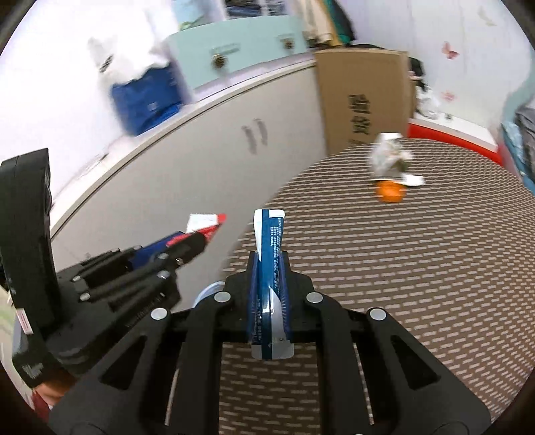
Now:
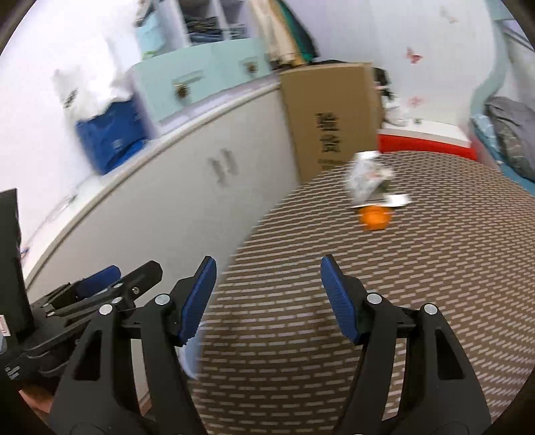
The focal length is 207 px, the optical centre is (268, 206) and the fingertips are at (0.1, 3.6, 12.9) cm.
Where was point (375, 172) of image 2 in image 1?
[394, 151]
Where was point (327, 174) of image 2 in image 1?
[352, 149]
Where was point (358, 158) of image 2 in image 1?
[382, 138]
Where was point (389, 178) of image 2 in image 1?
[408, 160]
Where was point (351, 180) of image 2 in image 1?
[373, 157]
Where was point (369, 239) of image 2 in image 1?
[383, 209]
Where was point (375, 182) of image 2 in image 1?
[392, 159]
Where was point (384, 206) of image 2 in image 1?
[400, 183]
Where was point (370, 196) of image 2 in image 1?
[387, 172]
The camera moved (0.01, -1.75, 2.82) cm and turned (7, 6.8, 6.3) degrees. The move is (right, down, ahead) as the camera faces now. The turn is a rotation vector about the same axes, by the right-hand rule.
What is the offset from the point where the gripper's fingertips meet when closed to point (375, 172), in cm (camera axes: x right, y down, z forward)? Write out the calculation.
Match in image 1: (394, 151)
Lens distortion: too large to triangulate
Depth by eye ≈ 21.8 cm
Right of the camera ≈ 12.6 cm
Down from the camera ≈ -4.0 cm
Offset = (right, down, depth) - fingertips = (12.6, -4.0, 21.8) - (0.1, 3.6, 12.9) = (12.5, -7.6, 8.9) cm
Between the fingers? no
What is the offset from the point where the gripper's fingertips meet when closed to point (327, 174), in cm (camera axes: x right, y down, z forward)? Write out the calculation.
Match in image 1: (352, 149)
Lens distortion: small
With the camera's turn undone = (352, 149) rotated by (-7, -6.8, -6.3) degrees = (318, 170)
Parallax in x = 318 - 327 = -9 px, too small to triangulate
Depth by eye ≈ 31.1 cm
Right of the camera ≈ 9.1 cm
Down from the camera ≈ -5.0 cm
Offset = (right, down, depth) - fingertips = (9.1, -5.0, 31.1) - (0.1, 3.6, 12.9) = (9.0, -8.6, 18.2) cm
Between the fingers? no
